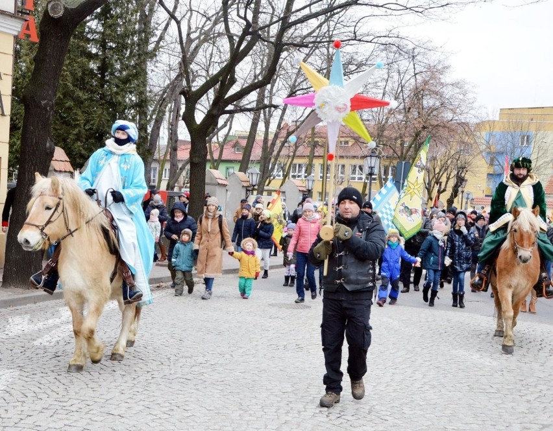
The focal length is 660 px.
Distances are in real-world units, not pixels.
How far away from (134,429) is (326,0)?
14.2m

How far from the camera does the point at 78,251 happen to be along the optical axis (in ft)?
20.4

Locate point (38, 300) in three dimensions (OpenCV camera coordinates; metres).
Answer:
(-3.92, 1.40, 10.83)

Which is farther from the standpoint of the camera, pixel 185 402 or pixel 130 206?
pixel 130 206

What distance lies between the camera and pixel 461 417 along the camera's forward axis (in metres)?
5.41

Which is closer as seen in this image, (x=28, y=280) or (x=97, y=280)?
(x=97, y=280)

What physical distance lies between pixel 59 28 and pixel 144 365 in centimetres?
679

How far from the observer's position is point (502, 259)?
29.0 ft

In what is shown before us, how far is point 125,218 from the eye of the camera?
6.99 metres

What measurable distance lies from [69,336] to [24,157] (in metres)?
4.32

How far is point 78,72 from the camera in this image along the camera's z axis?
2481cm

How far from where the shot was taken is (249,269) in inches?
490

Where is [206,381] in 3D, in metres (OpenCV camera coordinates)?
(-0.66, 1.55, 6.14)

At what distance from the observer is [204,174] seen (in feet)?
59.2

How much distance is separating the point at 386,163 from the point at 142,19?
36.5m

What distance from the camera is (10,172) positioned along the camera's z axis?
26438 mm

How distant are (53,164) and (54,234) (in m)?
11.4

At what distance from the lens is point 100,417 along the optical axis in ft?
16.2

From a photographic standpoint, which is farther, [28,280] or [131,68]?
[131,68]

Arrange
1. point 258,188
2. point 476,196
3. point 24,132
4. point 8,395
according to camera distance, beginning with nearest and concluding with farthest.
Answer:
point 8,395, point 24,132, point 258,188, point 476,196

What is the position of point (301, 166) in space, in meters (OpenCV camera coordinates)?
(2.91, -5.67, 76.56)

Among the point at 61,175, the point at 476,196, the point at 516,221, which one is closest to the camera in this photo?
the point at 61,175

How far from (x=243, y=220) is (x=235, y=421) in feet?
42.4
